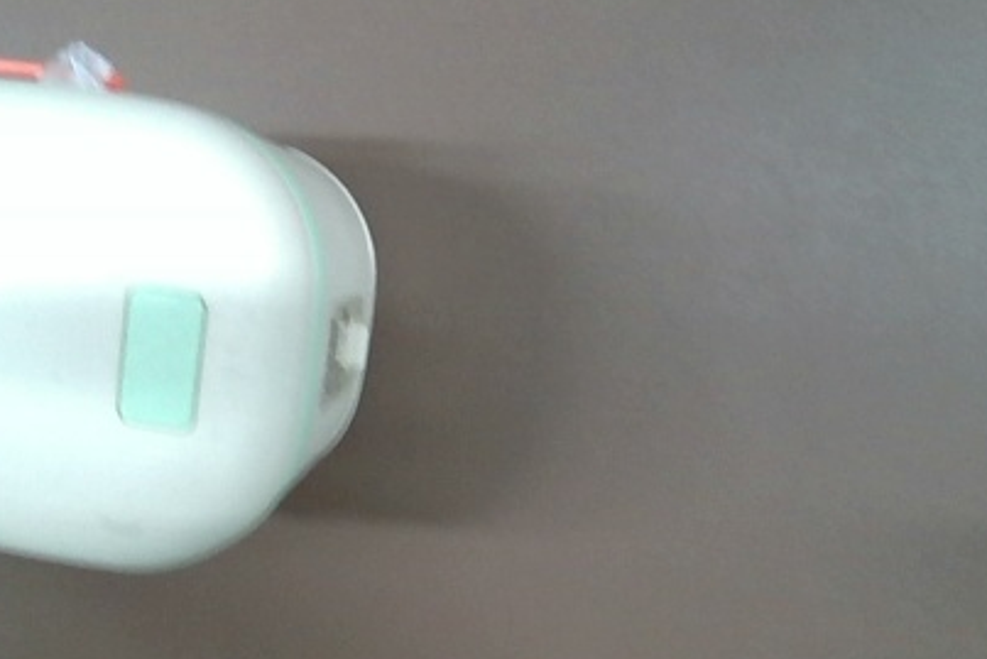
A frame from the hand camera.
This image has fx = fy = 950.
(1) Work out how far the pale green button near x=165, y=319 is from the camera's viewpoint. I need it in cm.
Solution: 29.5cm
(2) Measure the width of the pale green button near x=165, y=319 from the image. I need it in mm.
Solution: 25mm
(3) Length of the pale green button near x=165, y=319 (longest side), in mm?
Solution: 45mm
